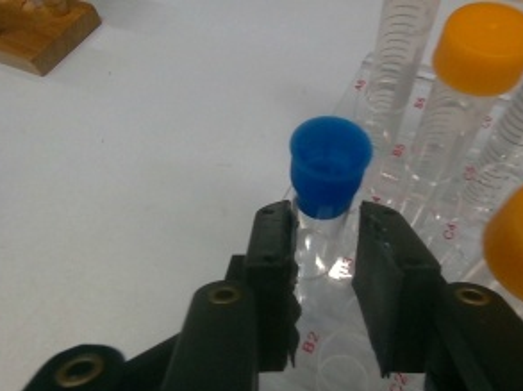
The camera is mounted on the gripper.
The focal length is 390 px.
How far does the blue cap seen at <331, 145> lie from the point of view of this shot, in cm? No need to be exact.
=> ~7 cm
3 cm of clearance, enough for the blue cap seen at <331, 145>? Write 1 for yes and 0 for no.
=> 1
